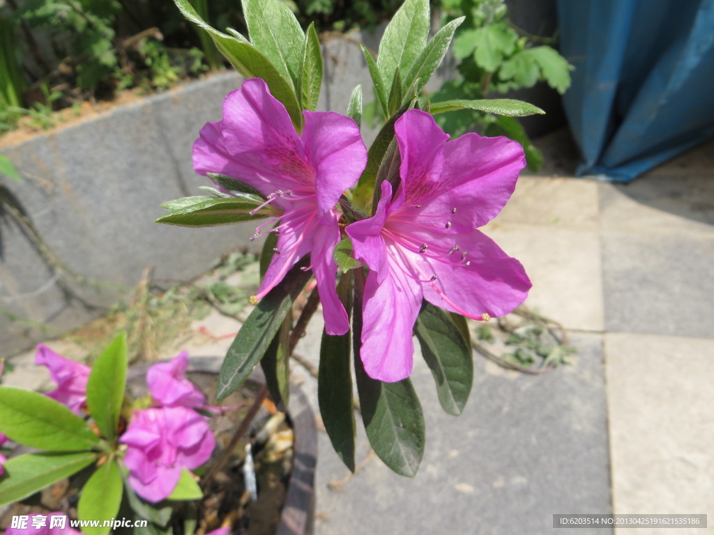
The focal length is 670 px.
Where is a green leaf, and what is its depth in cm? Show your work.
Pixel: (388, 408)
Opposite edges: (355, 271), (411, 475)
Size in pixels = sqrt((411 - 355)**2 + (475 - 271)**2) = 212 px
Actual size ~ 6.7 cm
Distance = focal length * actual size / size in pixels = 670 * 6.7 / 212 = 21.2 cm
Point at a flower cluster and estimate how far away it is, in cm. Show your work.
Pixel: (398, 224)
Opposite edges: (207, 124), (524, 298)
Size in pixels = sqrt((524 - 207)**2 + (298 - 124)**2) = 362 px
Actual size ~ 9.9 cm
Distance = focal length * actual size / size in pixels = 670 * 9.9 / 362 = 18.3 cm
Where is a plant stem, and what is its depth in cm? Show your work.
Pixel: (235, 438)
Opposite edges: (203, 488), (267, 386)
Size in pixels = sqrt((267 - 203)**2 + (488 - 386)**2) = 120 px
Actual size ~ 4.6 cm
Distance = focal length * actual size / size in pixels = 670 * 4.6 / 120 = 25.7 cm
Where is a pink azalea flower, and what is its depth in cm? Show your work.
Pixel: (436, 240)
Opposite edges: (389, 380), (471, 134)
Size in pixels = sqrt((471 - 389)**2 + (380 - 134)**2) = 259 px
Actual size ~ 7.1 cm
Distance = focal length * actual size / size in pixels = 670 * 7.1 / 259 = 18.4 cm
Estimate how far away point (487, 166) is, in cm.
17.4
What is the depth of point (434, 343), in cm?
22.6
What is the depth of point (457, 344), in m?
0.222
